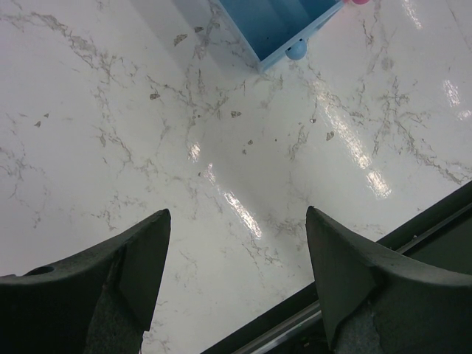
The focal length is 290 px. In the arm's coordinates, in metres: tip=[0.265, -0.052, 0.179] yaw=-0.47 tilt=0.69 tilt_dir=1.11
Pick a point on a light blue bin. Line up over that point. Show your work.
Light blue bin: at (274, 27)
Spot straight below the gripper: (239, 166)
Gap right in the image ≈ 0.036 m
Gap up in the image ≈ 0.139 m
Image right, in the arm's axes = (cos(yaw), sin(yaw)) = (cos(-0.47), sin(-0.47)) = (0.892, -0.453)
Image up, in the arm's axes = (-sin(yaw), cos(yaw)) = (0.453, 0.892)
Move = gap right × image right + gap up × image up = 0.036 × (0.892, -0.453) + 0.139 × (0.453, 0.892) = (0.095, 0.108) m
Goal = tip + move = (0.265, -0.052) + (0.095, 0.108) = (0.360, 0.056) m
Length of the move = √(0.095² + 0.108²) = 0.144 m
Lined up before moving (within 0.02 m)? 0.144 ≥ 0.02, so no
